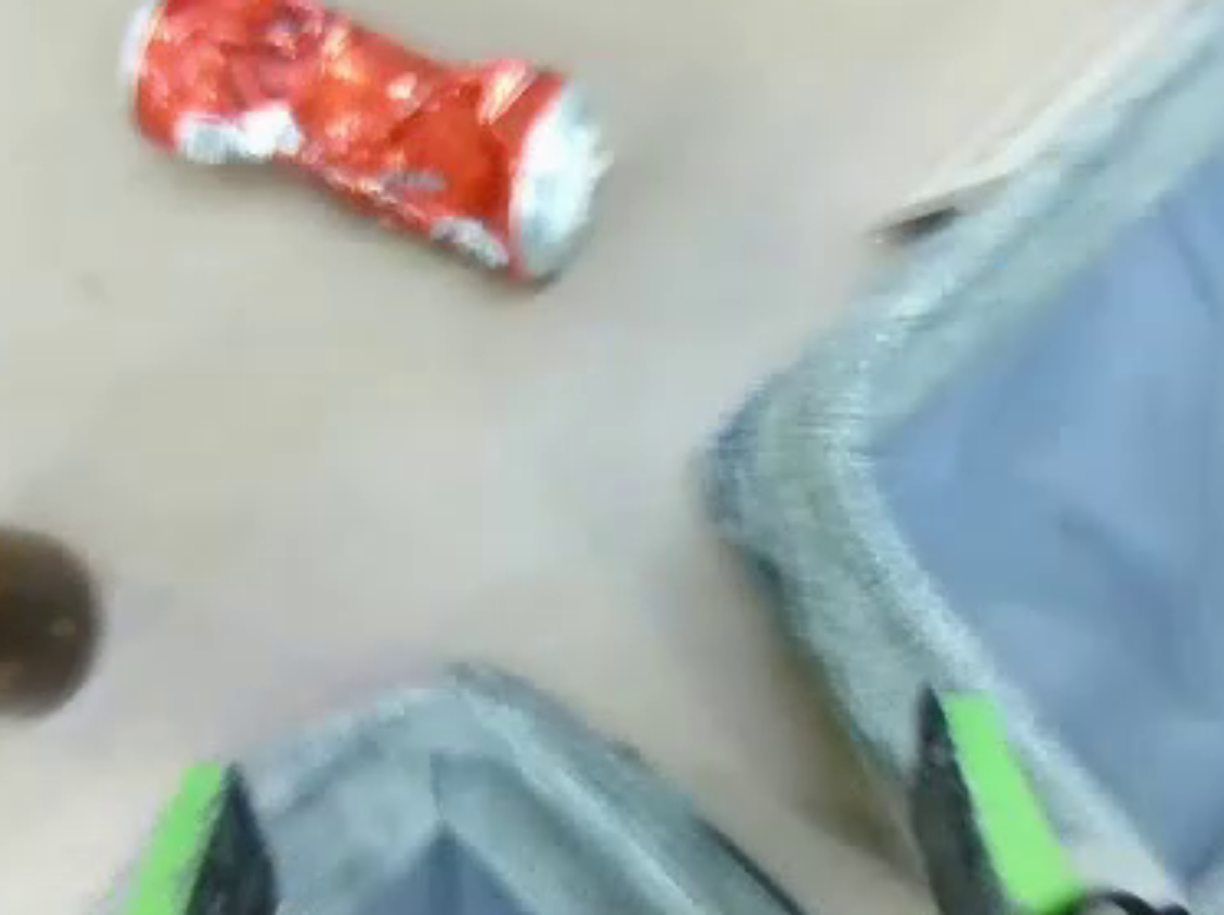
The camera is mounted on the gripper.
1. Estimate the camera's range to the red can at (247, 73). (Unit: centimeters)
29.6 cm from the camera.
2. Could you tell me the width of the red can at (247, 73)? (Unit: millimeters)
Somewhere near 43 mm.
